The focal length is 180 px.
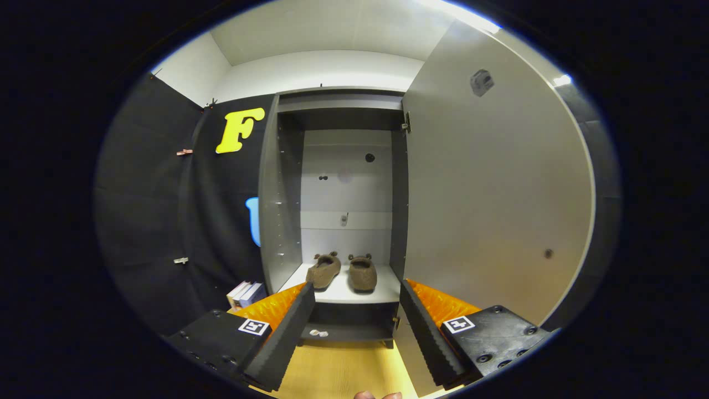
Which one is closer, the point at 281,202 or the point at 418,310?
the point at 418,310

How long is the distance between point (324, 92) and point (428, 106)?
0.31 metres

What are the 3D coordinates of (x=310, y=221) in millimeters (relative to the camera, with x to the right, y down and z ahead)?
(-183, 62, 678)

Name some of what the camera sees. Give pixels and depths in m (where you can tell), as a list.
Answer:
- open tall grey shoe cabinet (343, 194): 0.681 m
- black cloth wall (161, 222)
- wide grey cabinet door (492, 182)

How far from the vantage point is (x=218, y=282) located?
2.261ft

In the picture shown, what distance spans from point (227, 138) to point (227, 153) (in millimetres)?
119

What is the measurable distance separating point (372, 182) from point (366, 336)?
624 mm

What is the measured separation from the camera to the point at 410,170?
398mm

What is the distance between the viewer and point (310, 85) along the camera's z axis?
88.0 centimetres

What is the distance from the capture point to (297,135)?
60.8 centimetres

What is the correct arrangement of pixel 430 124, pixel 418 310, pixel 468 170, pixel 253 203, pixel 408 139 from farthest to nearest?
pixel 253 203, pixel 408 139, pixel 430 124, pixel 468 170, pixel 418 310

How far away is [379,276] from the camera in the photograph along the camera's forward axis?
0.54 metres

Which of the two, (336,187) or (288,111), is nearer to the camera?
(288,111)

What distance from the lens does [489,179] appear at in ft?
0.51

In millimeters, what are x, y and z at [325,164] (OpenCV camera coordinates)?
(-129, -191, 686)

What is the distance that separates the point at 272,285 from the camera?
369mm

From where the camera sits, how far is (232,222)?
75.3 centimetres

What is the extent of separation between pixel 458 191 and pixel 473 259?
0.10 m
